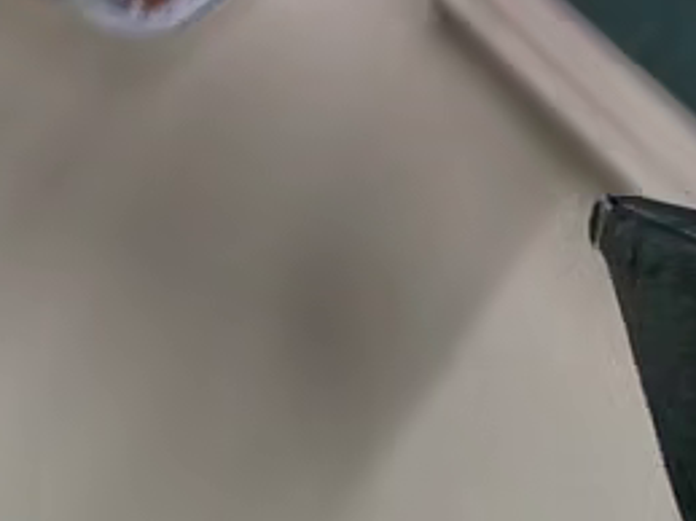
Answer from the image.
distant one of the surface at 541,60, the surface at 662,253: surface at 541,60
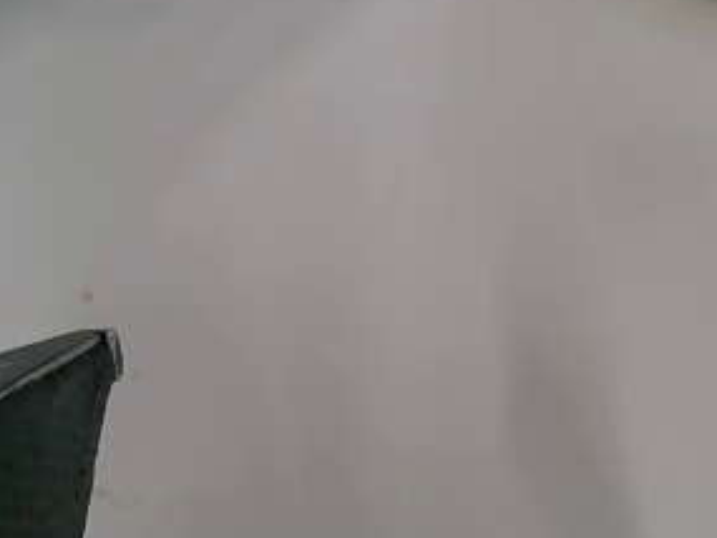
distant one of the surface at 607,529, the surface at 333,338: surface at 333,338
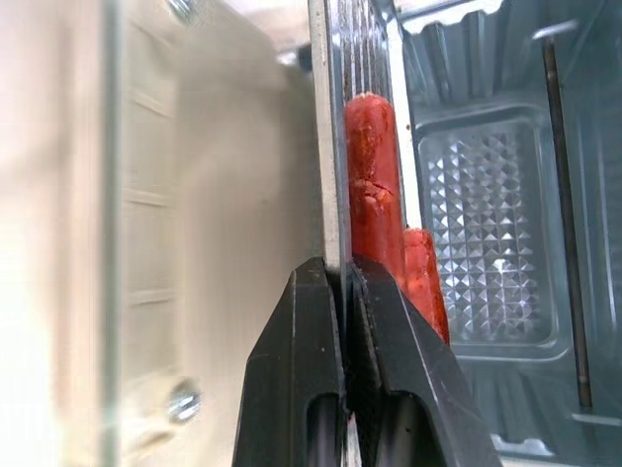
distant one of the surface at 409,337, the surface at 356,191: surface at 356,191
